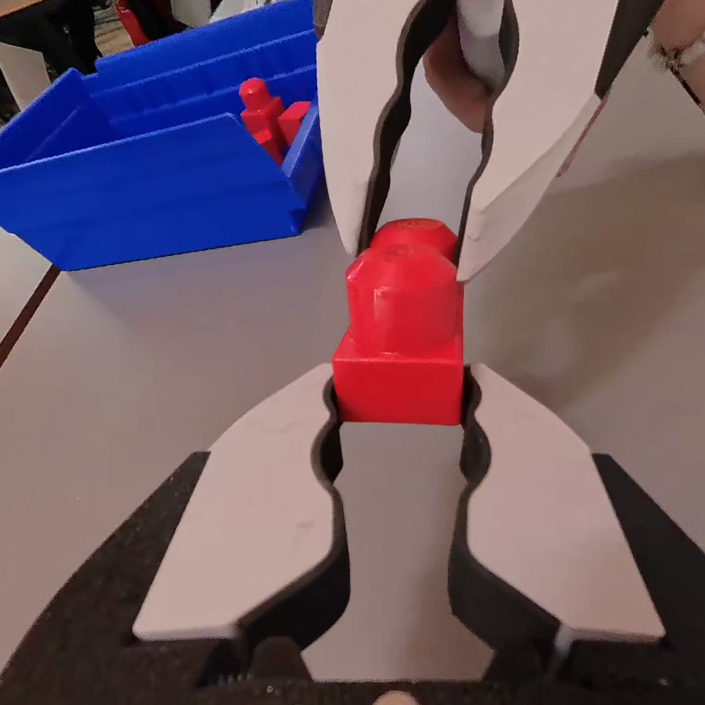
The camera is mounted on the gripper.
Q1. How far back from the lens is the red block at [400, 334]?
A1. 11 cm

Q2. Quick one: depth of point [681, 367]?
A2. 21 cm

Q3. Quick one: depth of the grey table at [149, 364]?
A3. 36 cm

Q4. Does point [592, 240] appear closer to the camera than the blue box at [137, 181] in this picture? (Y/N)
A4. Y

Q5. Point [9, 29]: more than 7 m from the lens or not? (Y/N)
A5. N

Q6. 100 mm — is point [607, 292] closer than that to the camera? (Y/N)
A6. N

